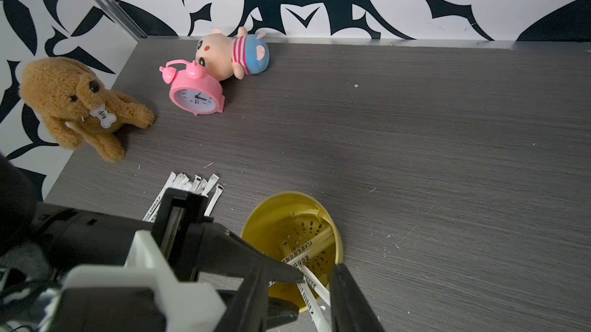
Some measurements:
Estimate the pink alarm clock's real width, not how big it looks in the image.
4.0 in
Work out whether the yellow cup or the striped plush doll is the more distant one.
the striped plush doll
